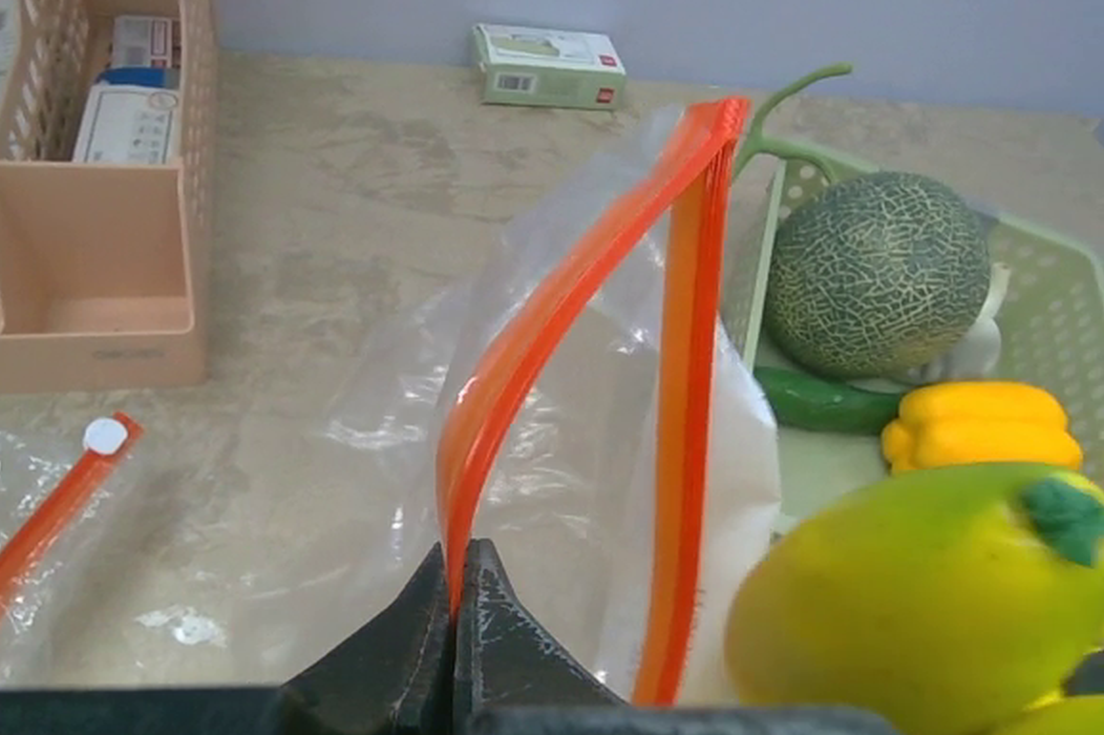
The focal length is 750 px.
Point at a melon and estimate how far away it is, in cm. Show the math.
Position in the image: (879, 281)
Opposite edges: (877, 172), (877, 375)
Apparent size = 375 - 172 = 203 px
Physical size: about 10.8 cm
Distance = focal length * physical size / apparent size = 750 * 10.8 / 203 = 39.9 cm
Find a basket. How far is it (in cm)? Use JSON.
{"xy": [98, 251], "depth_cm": 37.2}
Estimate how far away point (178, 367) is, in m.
0.37
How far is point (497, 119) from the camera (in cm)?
56.0
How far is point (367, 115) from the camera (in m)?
0.54
